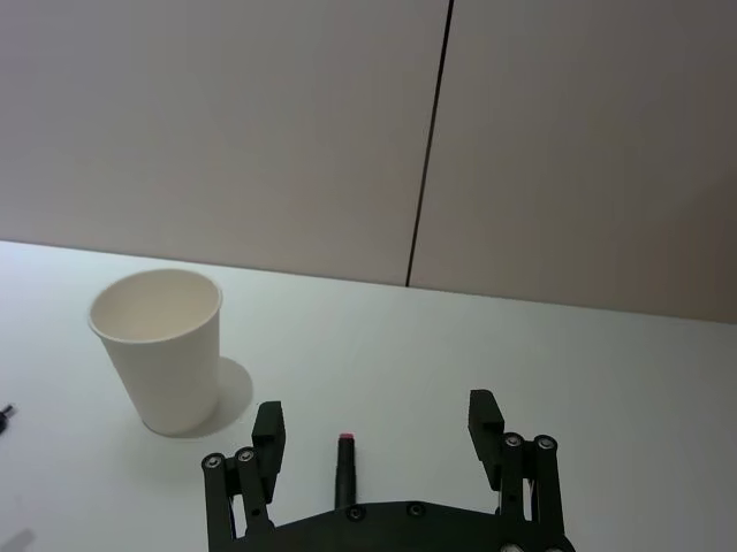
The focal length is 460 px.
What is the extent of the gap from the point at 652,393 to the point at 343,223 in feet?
1.216

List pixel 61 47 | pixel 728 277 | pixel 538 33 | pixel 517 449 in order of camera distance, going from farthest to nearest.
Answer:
pixel 728 277
pixel 61 47
pixel 538 33
pixel 517 449

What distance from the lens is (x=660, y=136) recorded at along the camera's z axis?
418 mm

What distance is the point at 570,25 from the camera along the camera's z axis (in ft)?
1.247

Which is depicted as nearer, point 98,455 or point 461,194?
point 98,455

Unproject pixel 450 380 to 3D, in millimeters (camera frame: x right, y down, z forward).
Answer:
(86, 105, 457)

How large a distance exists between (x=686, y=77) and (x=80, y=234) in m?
0.667

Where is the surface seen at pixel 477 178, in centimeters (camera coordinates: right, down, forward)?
(11.5, -10.1, 46.6)

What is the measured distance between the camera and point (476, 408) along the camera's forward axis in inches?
6.55

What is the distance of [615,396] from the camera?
1.497ft

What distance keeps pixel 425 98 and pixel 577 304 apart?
11.88 inches

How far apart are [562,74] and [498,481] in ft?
1.237

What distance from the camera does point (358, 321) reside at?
0.514 metres

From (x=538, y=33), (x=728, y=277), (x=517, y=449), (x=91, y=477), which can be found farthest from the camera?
(x=728, y=277)

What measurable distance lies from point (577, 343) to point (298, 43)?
1.406ft

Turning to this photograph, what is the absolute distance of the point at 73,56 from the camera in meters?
0.445

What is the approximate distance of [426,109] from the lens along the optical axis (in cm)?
43.5

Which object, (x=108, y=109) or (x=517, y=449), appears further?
(x=108, y=109)

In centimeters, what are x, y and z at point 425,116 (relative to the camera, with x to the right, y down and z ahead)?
(5.8, -15.5, 43.8)

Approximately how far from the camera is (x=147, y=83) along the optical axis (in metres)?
0.451

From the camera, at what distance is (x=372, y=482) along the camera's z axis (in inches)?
14.33

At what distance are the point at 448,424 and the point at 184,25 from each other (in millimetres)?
443
